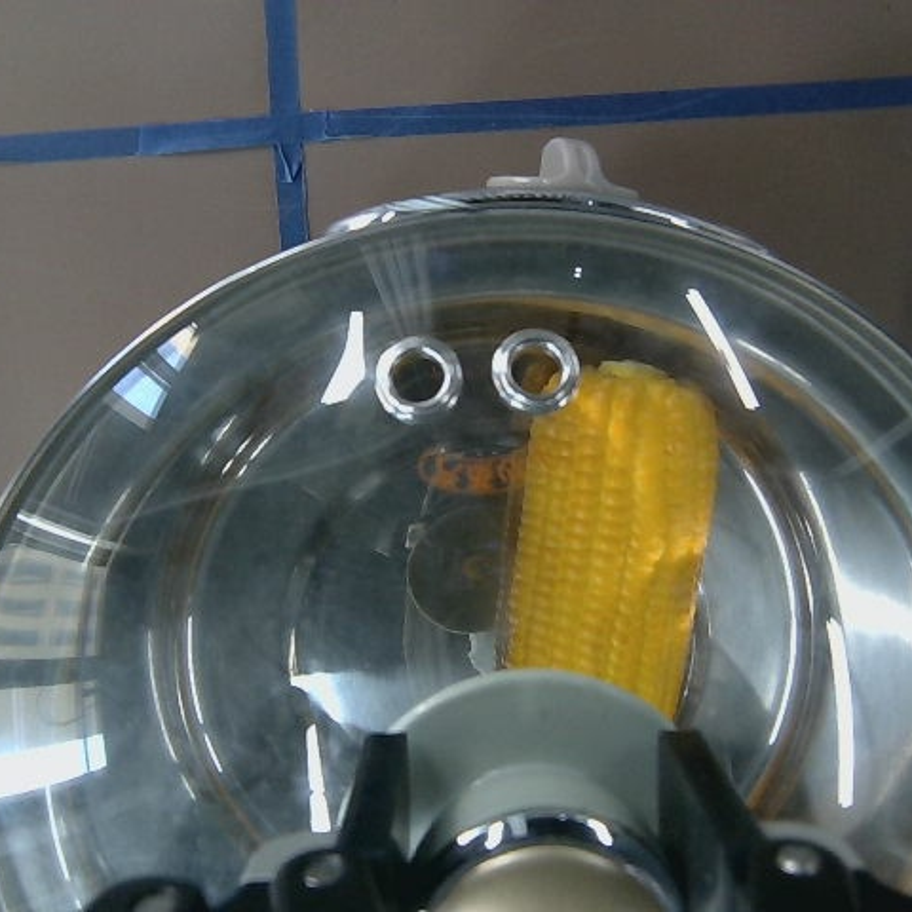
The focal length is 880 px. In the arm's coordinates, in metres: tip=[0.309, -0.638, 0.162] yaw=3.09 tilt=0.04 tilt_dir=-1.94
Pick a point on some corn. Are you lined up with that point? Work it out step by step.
Corn: pixel (614, 515)
Going straight down, the gripper lands at: (532, 780)
Gap right in the picture: about 0.027 m
Gap up in the picture: about 0.040 m
Picture right, in the arm's axes = (cos(yaw), sin(yaw)) = (cos(3.09), sin(3.09)) = (-0.999, 0.052)
Picture up, in the arm's axes = (-sin(yaw), cos(yaw)) = (-0.052, -0.999)
Move = gap right * picture right + gap up * picture up = 0.027 * (-0.999, 0.052) + 0.040 * (-0.052, -0.999) = (-0.029, -0.039) m
Target = tip + move = (0.309, -0.638) + (-0.029, -0.039) = (0.280, -0.677) m
Distance to move = sqrt((-0.029)^2 + (-0.039)^2) = 0.049 m
Lined up (within 0.02 m)? 0.049 >= 0.02, so no
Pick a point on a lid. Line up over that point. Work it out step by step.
Lid: pixel (198, 629)
Going straight down, the gripper lands at: (532, 780)
Gap right in the picture: about -0.086 m
Gap up in the picture: about 0.007 m
Picture right, in the arm's axes = (cos(yaw), sin(yaw)) = (cos(3.09), sin(3.09)) = (-0.999, 0.052)
Picture up, in the arm's axes = (-sin(yaw), cos(yaw)) = (-0.052, -0.999)
Move = gap right * picture right + gap up * picture up = -0.086 * (-0.999, 0.052) + 0.007 * (-0.052, -0.999) = (0.086, -0.011) m
Target = tip + move = (0.309, -0.638) + (0.086, -0.011) = (0.395, -0.649) m
Distance to move = sqrt(0.086^2 + (-0.011)^2) = 0.087 m
Lined up before the move (within 0.02 m)? 0.087 >= 0.02, so no
